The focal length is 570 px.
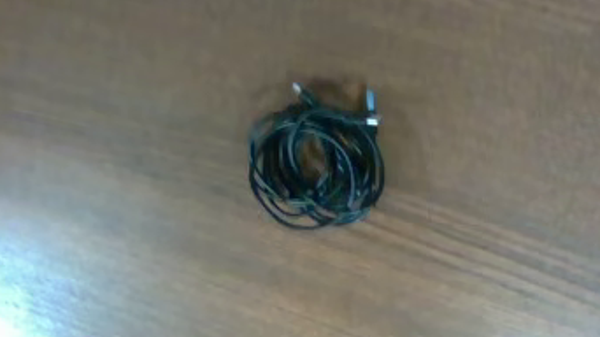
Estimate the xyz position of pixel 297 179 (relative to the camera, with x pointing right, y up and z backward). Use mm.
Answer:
(-1, -8, -392)

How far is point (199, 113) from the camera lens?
0.416 meters

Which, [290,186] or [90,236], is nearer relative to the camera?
[290,186]

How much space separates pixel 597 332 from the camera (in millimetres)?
363

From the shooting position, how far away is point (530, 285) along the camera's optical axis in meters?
0.371

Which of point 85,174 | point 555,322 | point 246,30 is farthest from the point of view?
point 85,174

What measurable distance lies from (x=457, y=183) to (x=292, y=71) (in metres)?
0.137

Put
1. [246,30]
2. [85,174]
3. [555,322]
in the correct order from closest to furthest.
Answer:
[555,322], [246,30], [85,174]

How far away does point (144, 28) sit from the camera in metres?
0.424

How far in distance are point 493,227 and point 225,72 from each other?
0.215 metres

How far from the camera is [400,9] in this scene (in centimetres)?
38.6

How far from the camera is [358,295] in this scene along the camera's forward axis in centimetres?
39.5

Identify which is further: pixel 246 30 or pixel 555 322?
pixel 246 30

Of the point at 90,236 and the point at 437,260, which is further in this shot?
the point at 90,236

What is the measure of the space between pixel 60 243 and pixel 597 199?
0.388 meters

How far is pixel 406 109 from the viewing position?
0.386 metres

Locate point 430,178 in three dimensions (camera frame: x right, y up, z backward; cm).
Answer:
(8.8, -0.7, -38.4)

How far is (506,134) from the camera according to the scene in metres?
0.373

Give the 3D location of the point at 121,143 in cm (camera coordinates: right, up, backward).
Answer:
(-13.3, 1.8, -42.9)

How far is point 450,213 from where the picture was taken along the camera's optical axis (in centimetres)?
38.1

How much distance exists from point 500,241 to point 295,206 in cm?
14.0

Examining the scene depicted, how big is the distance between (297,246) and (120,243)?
137 millimetres

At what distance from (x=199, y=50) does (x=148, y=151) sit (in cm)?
8.3
